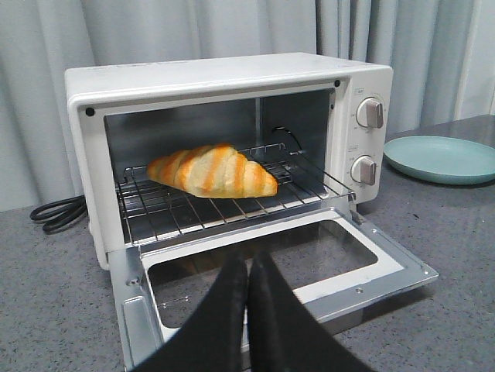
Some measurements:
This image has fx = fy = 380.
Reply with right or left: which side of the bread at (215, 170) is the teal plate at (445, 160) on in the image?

right

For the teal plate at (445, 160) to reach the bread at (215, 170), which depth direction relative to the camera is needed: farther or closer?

closer

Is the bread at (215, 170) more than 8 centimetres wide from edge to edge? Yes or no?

no

